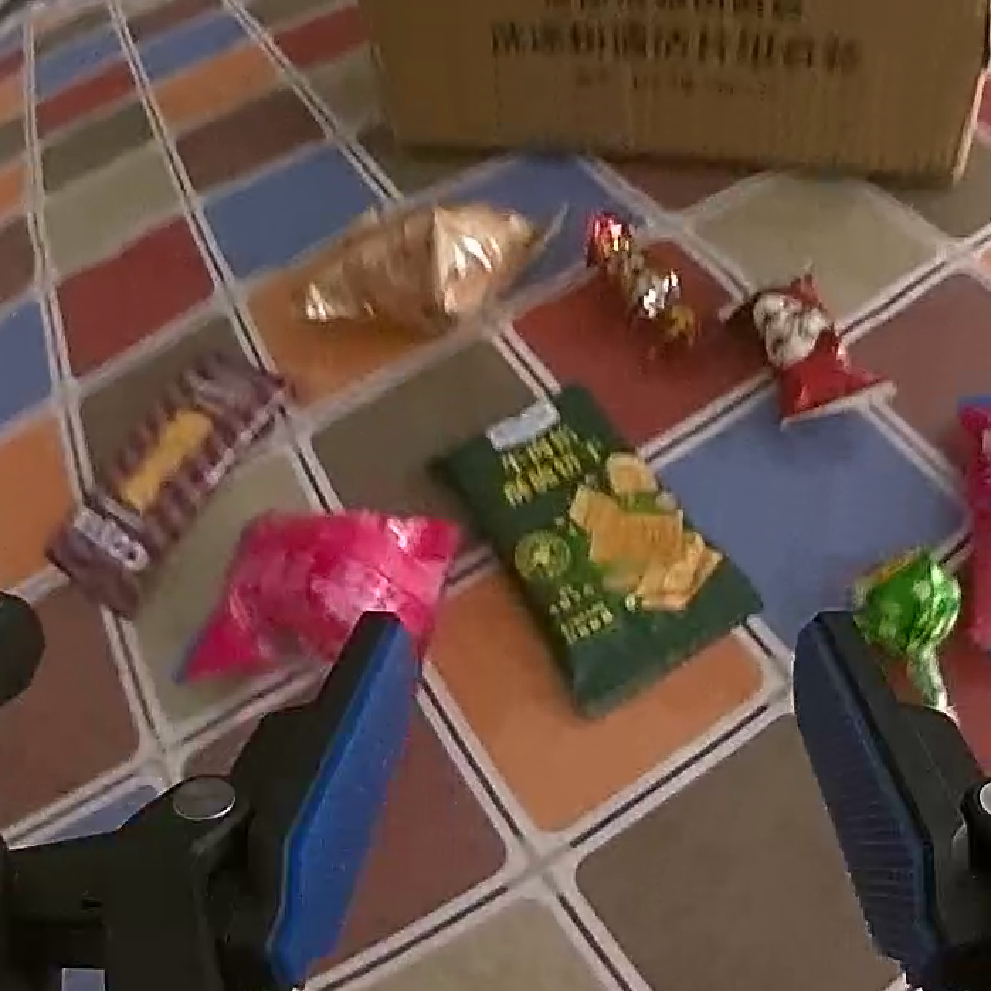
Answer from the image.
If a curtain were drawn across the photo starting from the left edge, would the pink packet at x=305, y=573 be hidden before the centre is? Yes
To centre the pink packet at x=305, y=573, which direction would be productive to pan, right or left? Left
